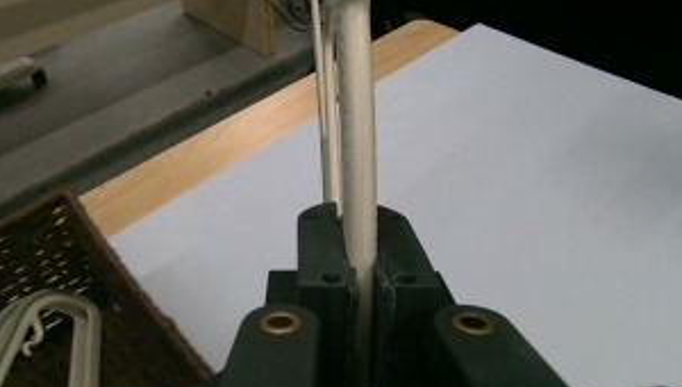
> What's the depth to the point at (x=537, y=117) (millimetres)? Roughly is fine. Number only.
593
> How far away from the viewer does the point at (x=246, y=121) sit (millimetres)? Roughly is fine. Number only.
609
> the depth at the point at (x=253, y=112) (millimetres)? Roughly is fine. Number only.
623
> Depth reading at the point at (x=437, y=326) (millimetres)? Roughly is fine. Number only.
74
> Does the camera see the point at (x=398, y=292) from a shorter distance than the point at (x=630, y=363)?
yes
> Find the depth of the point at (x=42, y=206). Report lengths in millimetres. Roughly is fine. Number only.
314
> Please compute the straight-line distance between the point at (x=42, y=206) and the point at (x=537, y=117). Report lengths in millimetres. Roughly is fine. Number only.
518
